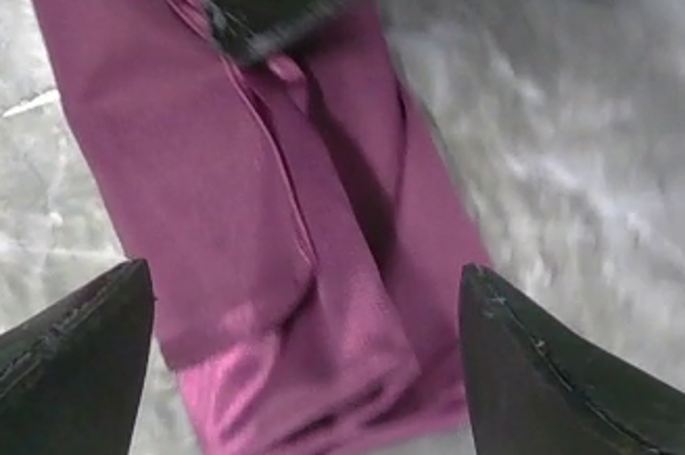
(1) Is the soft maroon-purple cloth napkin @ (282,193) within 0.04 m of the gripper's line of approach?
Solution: yes
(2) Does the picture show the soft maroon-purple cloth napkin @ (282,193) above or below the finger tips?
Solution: above
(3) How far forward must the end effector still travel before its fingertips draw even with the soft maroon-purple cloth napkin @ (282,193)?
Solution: 4 cm
